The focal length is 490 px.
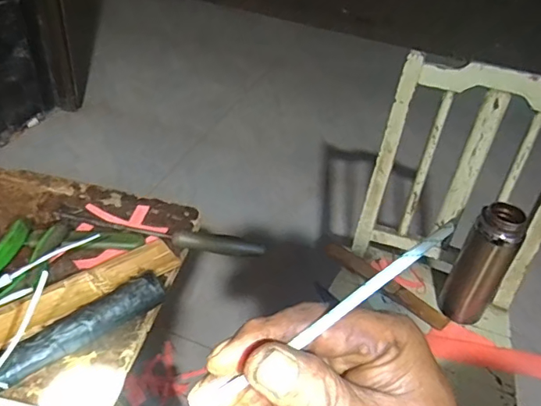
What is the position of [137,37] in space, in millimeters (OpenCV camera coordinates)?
(-630, -779, 2326)

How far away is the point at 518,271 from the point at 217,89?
1573 millimetres

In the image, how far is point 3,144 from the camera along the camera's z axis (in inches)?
65.46

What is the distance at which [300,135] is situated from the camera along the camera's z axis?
1832mm

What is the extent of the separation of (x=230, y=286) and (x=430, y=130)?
25.89 inches

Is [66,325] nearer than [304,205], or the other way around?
[66,325]

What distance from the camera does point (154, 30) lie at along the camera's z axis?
7.874 ft

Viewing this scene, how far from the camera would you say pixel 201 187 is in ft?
5.209

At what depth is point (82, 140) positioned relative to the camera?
1.709 m

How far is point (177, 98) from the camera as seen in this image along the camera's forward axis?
2048mm

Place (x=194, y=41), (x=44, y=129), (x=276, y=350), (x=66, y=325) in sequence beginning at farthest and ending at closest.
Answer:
(x=194, y=41)
(x=44, y=129)
(x=66, y=325)
(x=276, y=350)

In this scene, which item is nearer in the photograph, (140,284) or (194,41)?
(140,284)

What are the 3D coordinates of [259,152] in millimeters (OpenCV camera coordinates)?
(-42, -191, 1873)

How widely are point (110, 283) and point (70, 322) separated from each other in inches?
2.53

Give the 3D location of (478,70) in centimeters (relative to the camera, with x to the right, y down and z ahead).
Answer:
(32.0, -20.4, 75.9)

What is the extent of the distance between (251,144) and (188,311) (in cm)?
80.8

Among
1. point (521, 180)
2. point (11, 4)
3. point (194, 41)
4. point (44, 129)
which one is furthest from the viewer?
point (194, 41)

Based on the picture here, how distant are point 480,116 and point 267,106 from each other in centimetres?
132.2

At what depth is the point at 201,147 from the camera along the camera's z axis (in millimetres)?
1688

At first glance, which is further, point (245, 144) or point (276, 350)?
point (245, 144)

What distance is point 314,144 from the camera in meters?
1.781

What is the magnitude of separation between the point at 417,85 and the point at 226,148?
100.1cm

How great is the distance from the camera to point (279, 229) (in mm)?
1522
